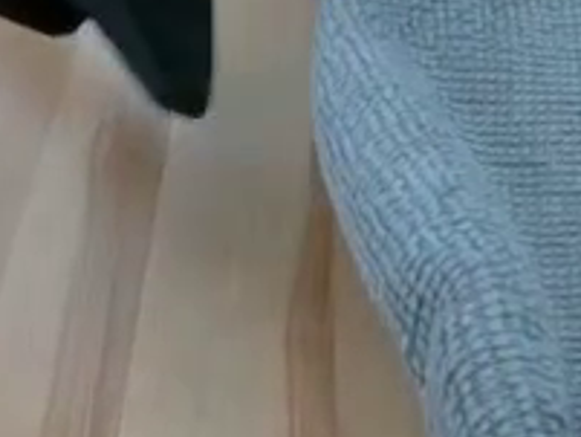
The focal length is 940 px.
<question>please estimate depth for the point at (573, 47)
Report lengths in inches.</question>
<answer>7.1</answer>
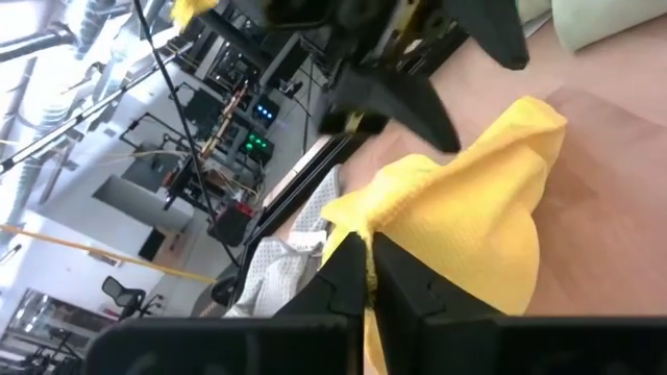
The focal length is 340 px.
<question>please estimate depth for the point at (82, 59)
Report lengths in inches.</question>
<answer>155.3</answer>
